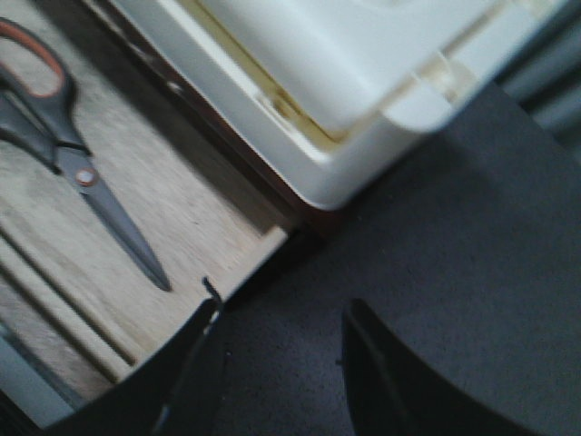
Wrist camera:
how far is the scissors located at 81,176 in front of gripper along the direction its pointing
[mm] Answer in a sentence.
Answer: The fingertips would draw even with the scissors located at 81,176 after a forward move of 149 mm.
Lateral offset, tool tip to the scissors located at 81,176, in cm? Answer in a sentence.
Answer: With respect to the gripper tips, the lateral displacement of the scissors located at 81,176 is 12.0 cm to the left.
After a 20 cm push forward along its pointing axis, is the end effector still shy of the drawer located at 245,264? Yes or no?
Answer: No
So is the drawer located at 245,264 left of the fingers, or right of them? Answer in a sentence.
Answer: Relative to my fingers, the drawer located at 245,264 is on my left.
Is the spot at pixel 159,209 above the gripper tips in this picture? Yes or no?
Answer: Yes.
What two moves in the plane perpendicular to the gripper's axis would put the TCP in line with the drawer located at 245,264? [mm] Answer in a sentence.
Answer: Aligning the claw with the drawer located at 245,264 in the gripper's own frame takes 24 mm to the left and 35 mm down.
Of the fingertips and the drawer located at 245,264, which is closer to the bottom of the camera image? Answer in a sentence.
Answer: The fingertips are nearer the bottom of the camera image than the drawer located at 245,264.
